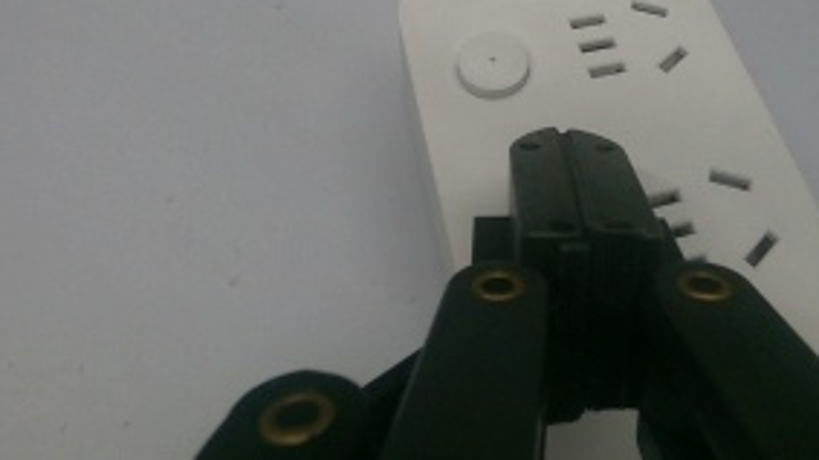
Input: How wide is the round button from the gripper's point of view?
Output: That'd be about 0.014 meters.
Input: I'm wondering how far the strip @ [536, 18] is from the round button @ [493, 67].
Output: It's about 0.017 meters.
